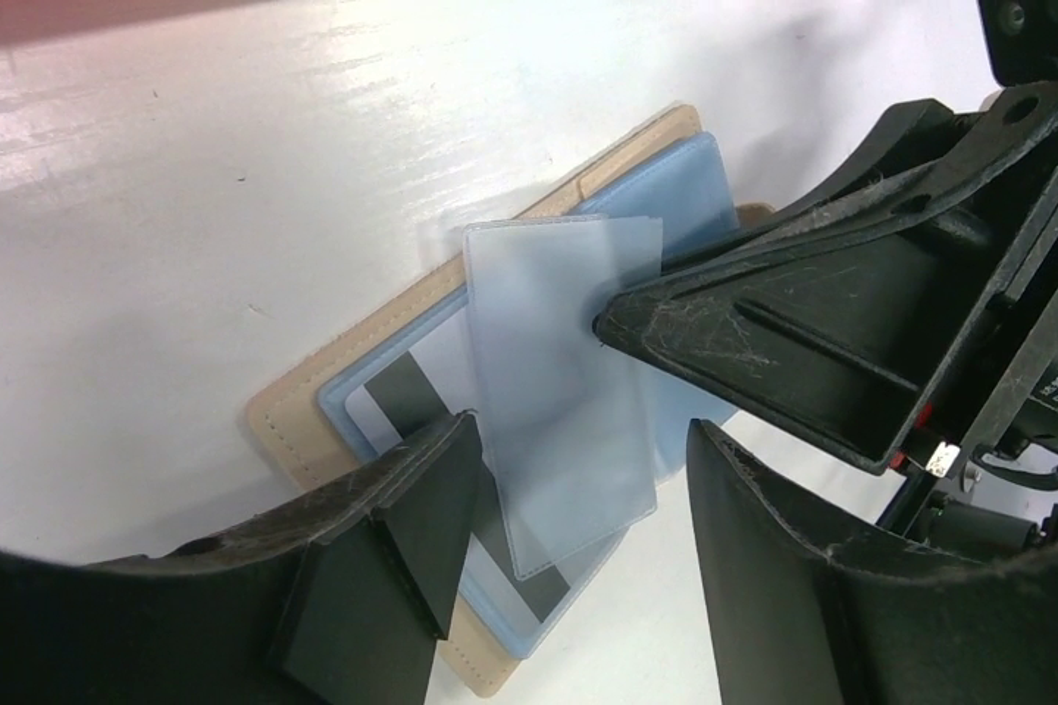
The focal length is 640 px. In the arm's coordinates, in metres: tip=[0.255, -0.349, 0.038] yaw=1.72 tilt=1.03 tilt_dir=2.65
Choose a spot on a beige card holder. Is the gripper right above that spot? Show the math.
Beige card holder: pixel (290, 425)
Where the gripper would land: (513, 413)
Offset right in the image ≈ -0.054 m
Offset up in the image ≈ 0.004 m
Image right, in the arm's axes = (cos(yaw), sin(yaw)) = (cos(1.72), sin(1.72)) = (-0.149, 0.989)
Image up, in the arm's axes = (-sin(yaw), cos(yaw)) = (-0.989, -0.149)
Move = offset right · image right + offset up · image up = -0.054 · (-0.149, 0.989) + 0.004 · (-0.989, -0.149) = (0.004, -0.054) m
Goal = tip + move = (0.255, -0.349) + (0.004, -0.054) = (0.259, -0.403) m
Distance to move = √(0.004² + (-0.054)²) = 0.054 m
Lined up (within 0.02 m)? 0.054 ≥ 0.02, so no
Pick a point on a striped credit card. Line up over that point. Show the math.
Striped credit card: pixel (406, 382)
Where the gripper would land: (513, 413)
Offset right in the image ≈ -0.029 m
Offset up in the image ≈ 0.010 m
Image right, in the arm's axes = (cos(yaw), sin(yaw)) = (cos(1.72), sin(1.72)) = (-0.149, 0.989)
Image up, in the arm's axes = (-sin(yaw), cos(yaw)) = (-0.989, -0.149)
Move = offset right · image right + offset up · image up = -0.029 · (-0.149, 0.989) + 0.010 · (-0.989, -0.149) = (-0.006, -0.030) m
Goal = tip + move = (0.255, -0.349) + (-0.006, -0.030) = (0.249, -0.379) m
Distance to move = √((-0.006)² + (-0.030)²) = 0.031 m
Lined up to begin with (within 0.02 m)? 0.031 ≥ 0.02, so no
